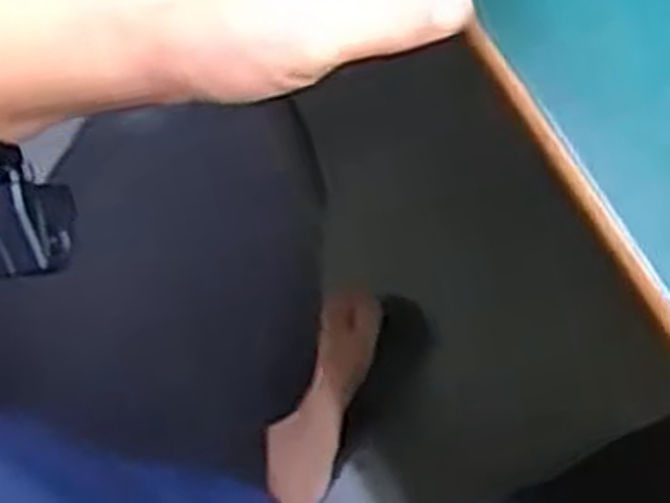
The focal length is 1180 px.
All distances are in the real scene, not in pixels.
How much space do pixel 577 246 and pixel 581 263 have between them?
0.060ft

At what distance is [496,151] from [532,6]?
756 millimetres

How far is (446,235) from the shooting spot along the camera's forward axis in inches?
48.72

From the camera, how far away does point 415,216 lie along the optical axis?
1244 millimetres

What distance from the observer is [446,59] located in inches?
46.16

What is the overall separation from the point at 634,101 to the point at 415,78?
775 mm

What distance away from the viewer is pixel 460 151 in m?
1.22

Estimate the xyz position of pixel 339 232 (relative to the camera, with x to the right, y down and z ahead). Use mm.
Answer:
(6, -20, 1262)

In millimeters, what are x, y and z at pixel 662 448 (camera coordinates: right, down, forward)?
(187, 113, 655)

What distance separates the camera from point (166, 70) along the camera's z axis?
373 millimetres

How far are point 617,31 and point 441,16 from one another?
0.10 m

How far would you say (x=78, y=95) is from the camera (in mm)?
383

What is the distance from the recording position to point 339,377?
1059 millimetres

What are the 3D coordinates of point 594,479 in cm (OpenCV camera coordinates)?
(14.9, 13.1, 66.3)

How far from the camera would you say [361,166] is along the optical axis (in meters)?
1.24

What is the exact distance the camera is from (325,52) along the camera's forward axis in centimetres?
36.3
